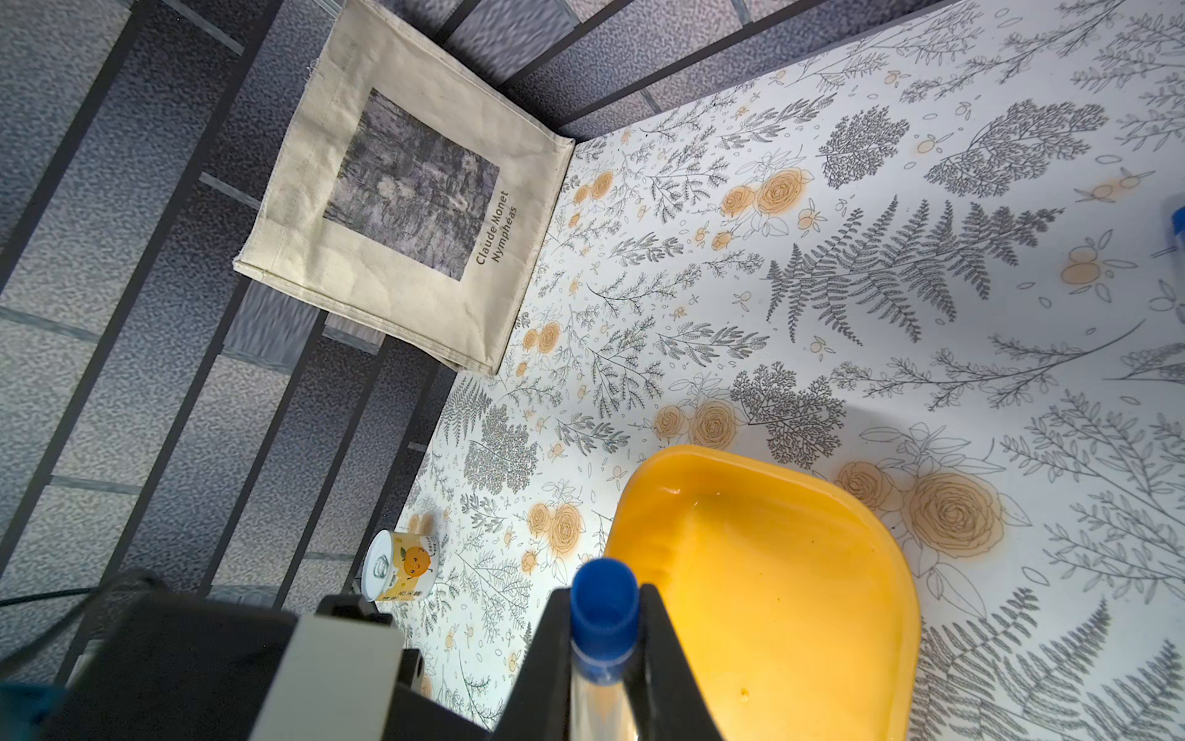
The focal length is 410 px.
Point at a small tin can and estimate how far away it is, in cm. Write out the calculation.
Pixel: (400, 569)
Opposite edges: (362, 566), (436, 566)
Size in the image = 436 − 362 = 74 px
Actual size ≈ 9.2 cm
Distance from the camera = focal length × actual size ÷ size in the image = 410 × 9.2 ÷ 74 = 51.0 cm
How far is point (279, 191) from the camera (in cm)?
44.6
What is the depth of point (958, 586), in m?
0.204
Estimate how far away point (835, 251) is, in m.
0.301
